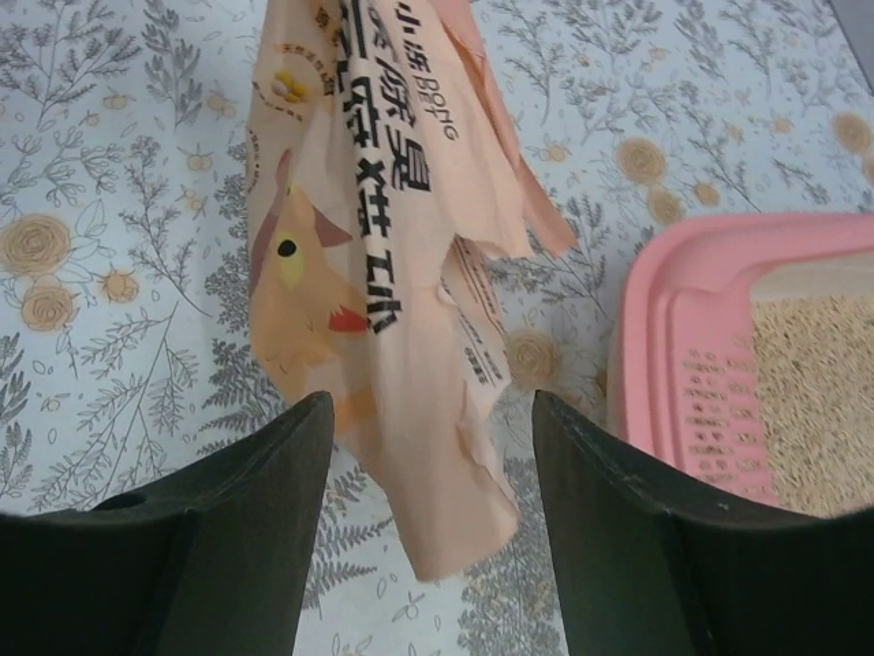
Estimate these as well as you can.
<question>Looking at the image, is the litter box near (680, 375) situated on the gripper's left or right?</question>
<answer>right</answer>
<question>The litter box near (680, 375) is how far from the camera in cm?</question>
<answer>25.0 centimetres</answer>
